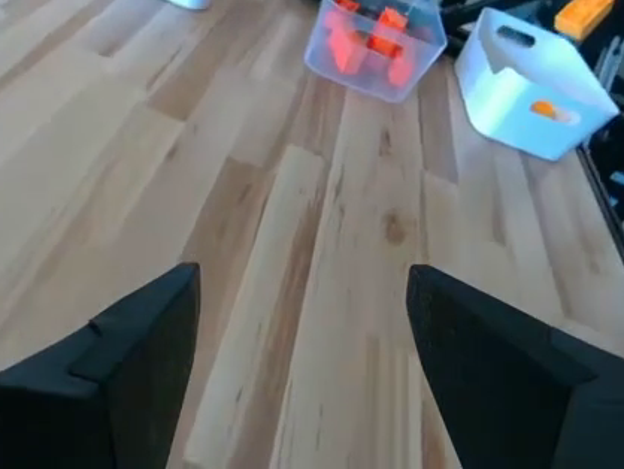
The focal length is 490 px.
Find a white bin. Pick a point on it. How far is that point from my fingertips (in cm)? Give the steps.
Where the fingertips would meet: at (313, 289), depth ≈ 11.0 cm
White bin: at (539, 103), depth ≈ 52.3 cm
Forward = object depth - fingertip depth = 52.3 - 11.0 = 41.3 cm
Right of the fingertips ≈ 28.5 cm
Down from the fingertips ≈ -12.9 cm
Total distance = √(forward² + right² + down²) = √(41.3² + 28.5² + (-12.9)²) = 51.8 cm
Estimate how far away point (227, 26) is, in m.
0.547
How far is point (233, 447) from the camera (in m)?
0.250
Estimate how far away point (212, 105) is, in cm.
44.0
